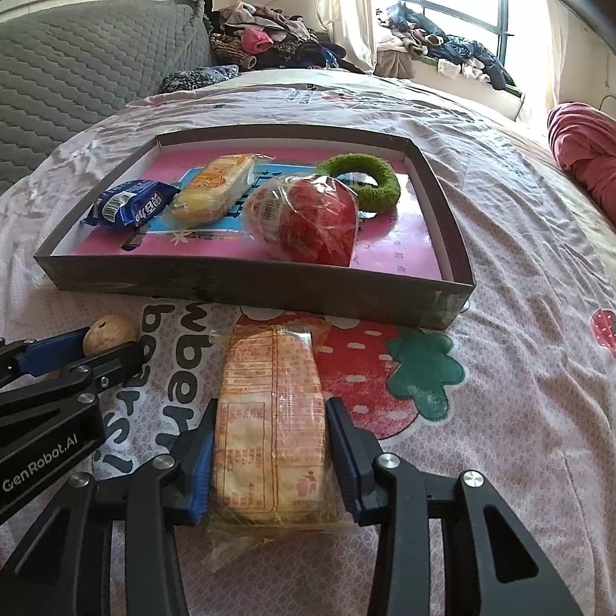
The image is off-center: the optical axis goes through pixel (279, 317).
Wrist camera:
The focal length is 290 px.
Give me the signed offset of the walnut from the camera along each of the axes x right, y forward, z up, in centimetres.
[-9.2, 14.0, -0.2]
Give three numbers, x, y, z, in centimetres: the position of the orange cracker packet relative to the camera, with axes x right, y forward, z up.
[-0.1, 9.5, -3.2]
